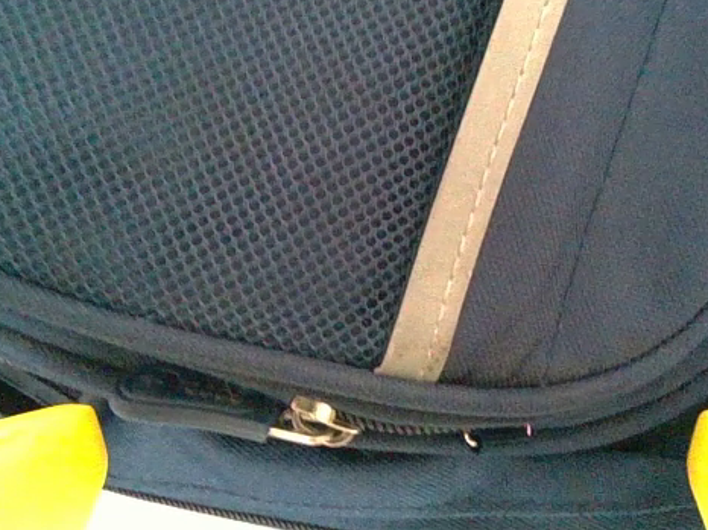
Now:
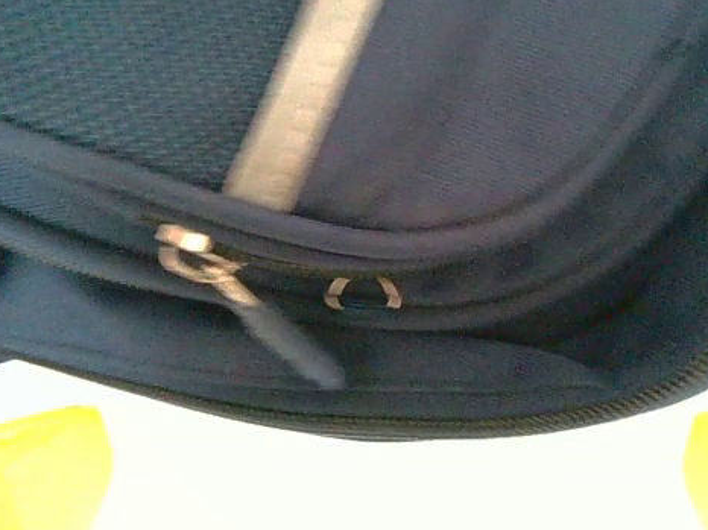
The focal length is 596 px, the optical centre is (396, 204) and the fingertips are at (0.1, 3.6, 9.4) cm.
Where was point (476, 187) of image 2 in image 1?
[614, 335]
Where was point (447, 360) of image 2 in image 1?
[586, 481]
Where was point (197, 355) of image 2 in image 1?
[321, 490]
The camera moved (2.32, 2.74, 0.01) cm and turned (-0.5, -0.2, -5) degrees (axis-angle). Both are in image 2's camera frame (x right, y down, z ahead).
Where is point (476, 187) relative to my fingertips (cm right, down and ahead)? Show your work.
Match in image 1: (614, 335)
Lens distortion: small
Corrected for the turn = (614, 335) rotated by (0.5, 0.2, 5) degrees = (604, 348)
Parallax in y = 348 - 187 = 161 px
Pixels from centre = 348 - 204 = 144 px
Depth = (focal length * move down - pixels from centre * move ahead) / parallax = (596 * 2.74 - 144 * 0.01) / 161 = (1633.04 - 1.44) / 161 = 1631.6 / 161 = 10.1 cm
Right of the camera = (x - centre x) * depth / focal length = (476 - 396) * 10.1 / 596 = 1.4 cm
Down from the camera = (y - centre y) * depth / focal length = (187 - 204) * 10.1 / 596 = -0.3 cm
Offset = (right, down, depth) - fingertips = (1.4, -0.3, 10.1) - (0.1, 3.6, 9.4) = (1.3, -3.9, 0.7) cm
Between the fingers? no
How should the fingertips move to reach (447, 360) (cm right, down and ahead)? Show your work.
Match in image 1: (586, 481)
Lens distortion: small
Corrected for the turn = (586, 481) rotated by (0.5, 0.2, 5) degrees = (563, 491)
Parallax in y = 491 - 360 = 131 px
Pixels from centre = 491 - 204 = 287 px
Depth = (focal length * move down - pixels from centre * move ahead) / parallax = (596 * 2.74 - 287 * 0.01) / 131 = (1633.04 - 2.87) / 131 = 1630.17 / 131 = 12.4 cm
Right of the camera = (x - centre x) * depth / focal length = (447 - 396) * 12.4 / 596 = 1.1 cm
Down from the camera = (y - centre y) * depth / focal length = (360 - 204) * 12.4 / 596 = 3.2 cm
Offset = (right, down, depth) - fingertips = (1.1, 3.2, 12.4) - (0.1, 3.6, 9.4) = (1.0, -0.4, 3.0) cm
Between the fingers? no
